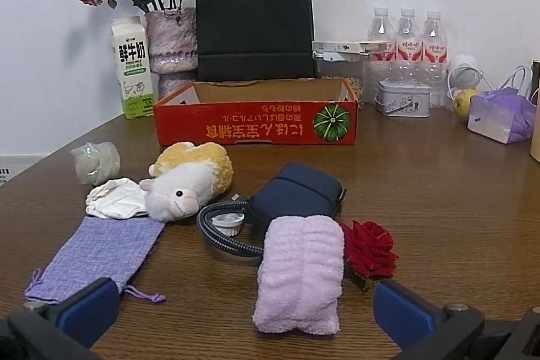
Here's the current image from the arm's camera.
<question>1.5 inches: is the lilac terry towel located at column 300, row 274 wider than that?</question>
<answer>Yep</answer>
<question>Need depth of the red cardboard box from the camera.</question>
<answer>23.2 inches</answer>
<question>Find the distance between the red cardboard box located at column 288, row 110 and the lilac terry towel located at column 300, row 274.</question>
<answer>15.4 inches</answer>
